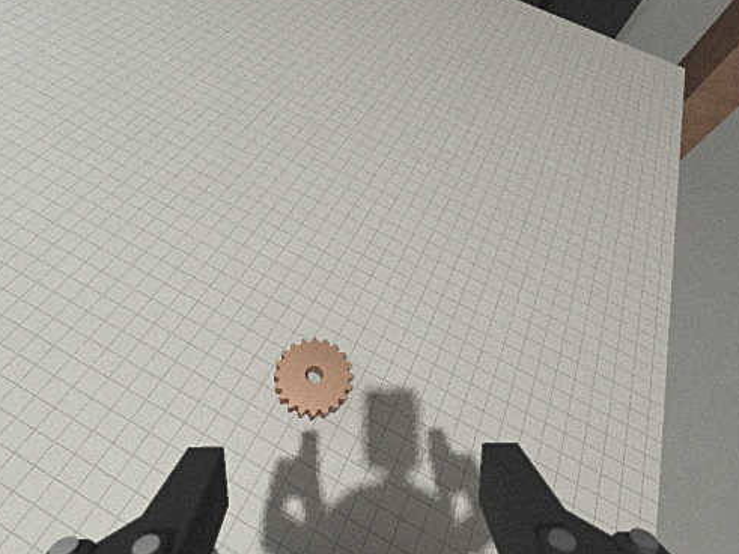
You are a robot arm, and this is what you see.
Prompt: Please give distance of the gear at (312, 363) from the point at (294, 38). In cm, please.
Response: 42.2 cm.

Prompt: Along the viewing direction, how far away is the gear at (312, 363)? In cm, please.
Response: 32.3 cm.

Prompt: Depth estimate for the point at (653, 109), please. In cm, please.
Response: 60.4 cm.

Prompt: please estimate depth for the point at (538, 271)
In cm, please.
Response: 42.6 cm.

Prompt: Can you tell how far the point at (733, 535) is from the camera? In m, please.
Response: 1.185 m.

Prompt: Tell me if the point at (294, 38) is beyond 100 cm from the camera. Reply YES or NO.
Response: NO.

